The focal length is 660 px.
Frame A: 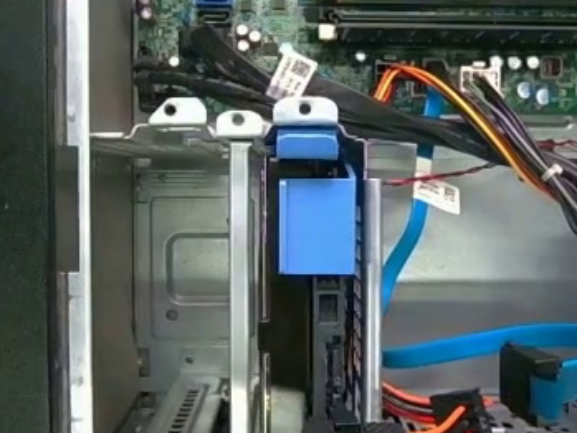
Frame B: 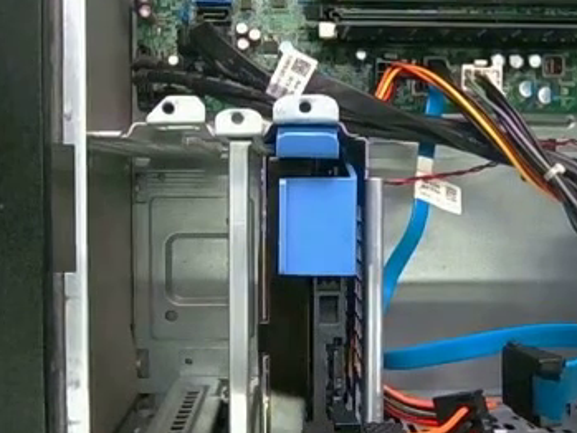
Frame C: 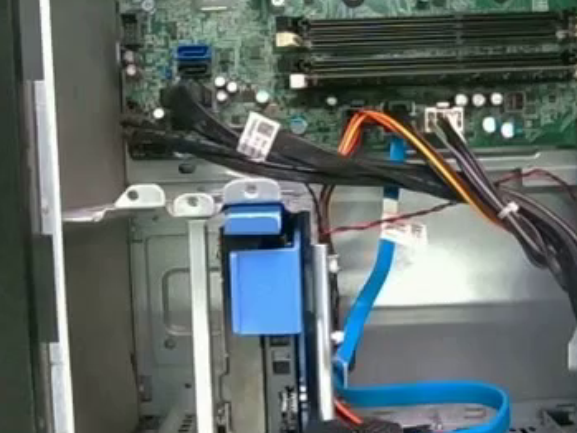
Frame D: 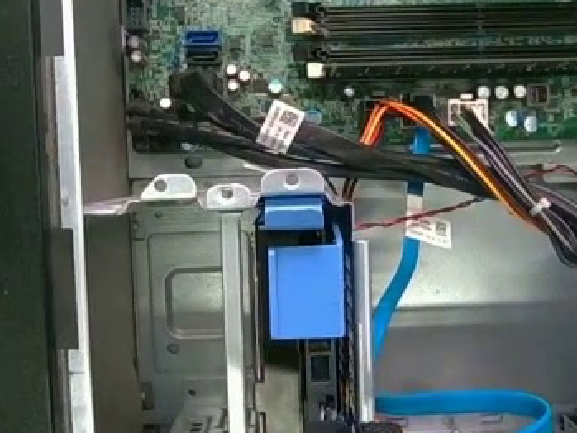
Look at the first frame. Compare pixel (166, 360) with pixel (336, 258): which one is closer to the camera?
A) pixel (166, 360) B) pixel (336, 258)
B) pixel (336, 258)
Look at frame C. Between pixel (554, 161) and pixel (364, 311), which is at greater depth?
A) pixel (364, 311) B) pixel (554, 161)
B) pixel (554, 161)
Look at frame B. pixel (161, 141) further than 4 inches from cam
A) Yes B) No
A) Yes
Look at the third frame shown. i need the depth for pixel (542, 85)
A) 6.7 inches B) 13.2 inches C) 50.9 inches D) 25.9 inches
B) 13.2 inches
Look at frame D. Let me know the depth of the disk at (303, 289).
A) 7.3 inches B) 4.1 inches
A) 7.3 inches
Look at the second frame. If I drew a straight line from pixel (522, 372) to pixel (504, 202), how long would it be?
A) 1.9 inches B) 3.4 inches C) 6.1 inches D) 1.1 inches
C) 6.1 inches
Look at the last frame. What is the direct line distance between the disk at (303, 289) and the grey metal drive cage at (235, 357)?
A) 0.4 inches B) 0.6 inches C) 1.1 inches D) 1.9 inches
C) 1.1 inches
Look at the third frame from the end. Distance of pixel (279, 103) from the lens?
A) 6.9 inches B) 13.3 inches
A) 6.9 inches
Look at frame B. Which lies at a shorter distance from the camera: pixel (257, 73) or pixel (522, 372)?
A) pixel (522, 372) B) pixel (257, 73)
A) pixel (522, 372)
